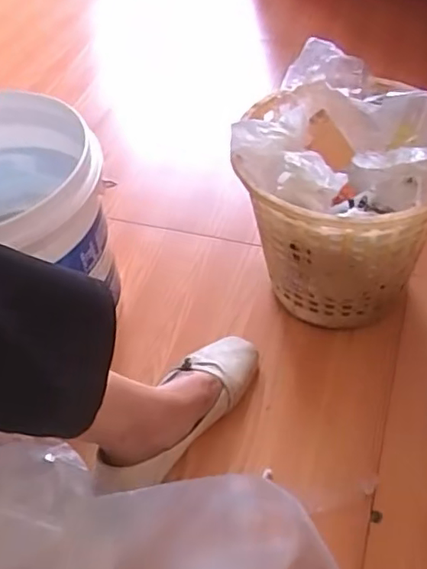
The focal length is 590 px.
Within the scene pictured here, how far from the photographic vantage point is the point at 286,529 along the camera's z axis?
1.925ft

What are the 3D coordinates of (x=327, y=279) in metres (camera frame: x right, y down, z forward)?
(0.131, -0.006, 0.666)

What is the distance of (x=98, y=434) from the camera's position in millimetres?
560

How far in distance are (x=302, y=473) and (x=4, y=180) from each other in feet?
1.787

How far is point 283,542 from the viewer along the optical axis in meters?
0.586

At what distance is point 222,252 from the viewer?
34.39 inches

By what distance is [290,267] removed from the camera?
2.259 ft

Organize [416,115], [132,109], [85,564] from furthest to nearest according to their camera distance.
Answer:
[132,109]
[416,115]
[85,564]

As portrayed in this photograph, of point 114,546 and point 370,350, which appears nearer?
point 114,546

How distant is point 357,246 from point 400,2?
98.3 centimetres

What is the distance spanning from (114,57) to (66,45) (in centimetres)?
56.6

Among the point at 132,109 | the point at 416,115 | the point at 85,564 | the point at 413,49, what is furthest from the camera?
the point at 132,109

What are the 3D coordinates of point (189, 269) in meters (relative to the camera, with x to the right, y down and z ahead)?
(-0.033, -0.022, 0.860)

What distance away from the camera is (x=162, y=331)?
0.762m

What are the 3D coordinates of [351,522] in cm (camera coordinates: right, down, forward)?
(14.4, 24.7, 60.5)

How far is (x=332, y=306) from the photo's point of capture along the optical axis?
71.3 centimetres

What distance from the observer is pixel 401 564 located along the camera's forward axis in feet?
1.970

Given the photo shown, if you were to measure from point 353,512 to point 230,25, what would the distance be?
1.362 meters

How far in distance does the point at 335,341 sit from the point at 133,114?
53.41 inches

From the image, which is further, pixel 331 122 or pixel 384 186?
pixel 331 122

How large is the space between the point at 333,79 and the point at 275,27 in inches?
32.57

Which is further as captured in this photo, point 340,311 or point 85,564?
point 340,311

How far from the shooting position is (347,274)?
0.653 metres
